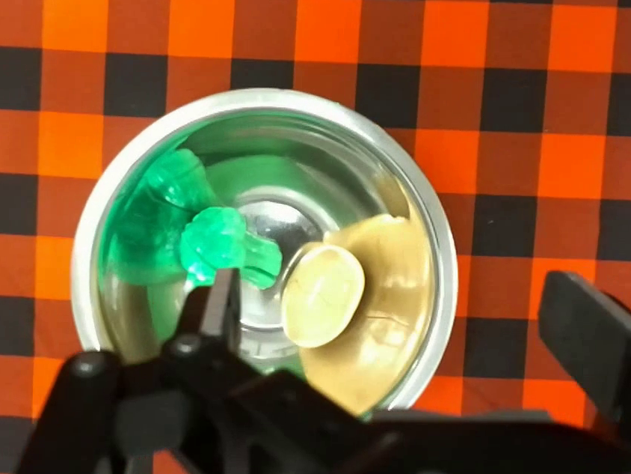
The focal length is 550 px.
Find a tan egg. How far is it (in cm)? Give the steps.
Position in the image: (325, 277)
Edge pixels: (296, 344), (343, 249)
Size in pixels = √((343 − 296)² + (344 − 249)²) = 106 px
True size ≈ 6.3 cm
Distance = focal length × true size / size in pixels = 550 × 6.3 / 106 = 32.7 cm
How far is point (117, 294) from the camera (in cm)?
31.7
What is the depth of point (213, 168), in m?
0.33
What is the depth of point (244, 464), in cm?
9.6
